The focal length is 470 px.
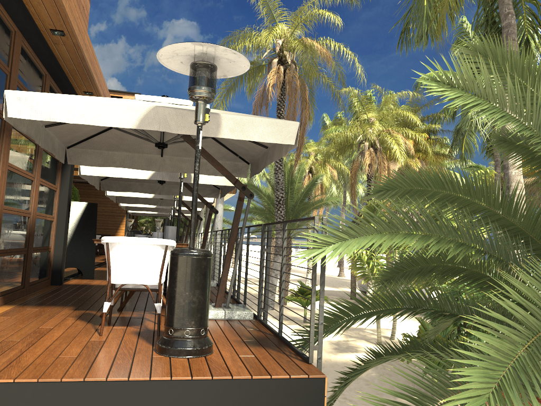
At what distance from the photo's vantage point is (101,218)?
1993cm

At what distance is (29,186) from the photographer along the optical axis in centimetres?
569

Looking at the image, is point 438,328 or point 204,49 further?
point 438,328

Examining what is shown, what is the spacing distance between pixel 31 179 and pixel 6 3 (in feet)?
7.17

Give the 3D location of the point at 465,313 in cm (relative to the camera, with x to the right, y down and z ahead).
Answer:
(147, 90, 353)

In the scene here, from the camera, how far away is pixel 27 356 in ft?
9.81

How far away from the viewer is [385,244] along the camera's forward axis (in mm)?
3054

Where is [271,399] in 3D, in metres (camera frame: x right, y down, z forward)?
(0.01, 1.23, 2.80)

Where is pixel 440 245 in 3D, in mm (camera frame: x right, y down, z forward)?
(1113, 336, 3060)

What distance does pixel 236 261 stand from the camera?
5098 millimetres

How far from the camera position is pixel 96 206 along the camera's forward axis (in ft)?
29.2

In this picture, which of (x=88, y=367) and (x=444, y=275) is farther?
(x=444, y=275)

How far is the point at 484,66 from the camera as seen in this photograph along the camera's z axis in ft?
8.91

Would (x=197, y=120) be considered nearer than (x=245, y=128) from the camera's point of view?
Yes

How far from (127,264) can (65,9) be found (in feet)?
8.81

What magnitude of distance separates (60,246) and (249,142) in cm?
369

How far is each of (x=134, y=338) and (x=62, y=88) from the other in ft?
14.5

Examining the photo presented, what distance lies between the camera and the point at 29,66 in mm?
5349

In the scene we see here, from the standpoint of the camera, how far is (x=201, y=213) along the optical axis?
106 feet

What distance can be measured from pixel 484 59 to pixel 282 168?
591 inches

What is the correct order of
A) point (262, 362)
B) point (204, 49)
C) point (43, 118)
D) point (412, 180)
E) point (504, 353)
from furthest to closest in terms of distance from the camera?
point (412, 180)
point (43, 118)
point (204, 49)
point (262, 362)
point (504, 353)

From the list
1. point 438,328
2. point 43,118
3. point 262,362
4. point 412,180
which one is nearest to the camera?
point 262,362

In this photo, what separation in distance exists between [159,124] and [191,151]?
225cm
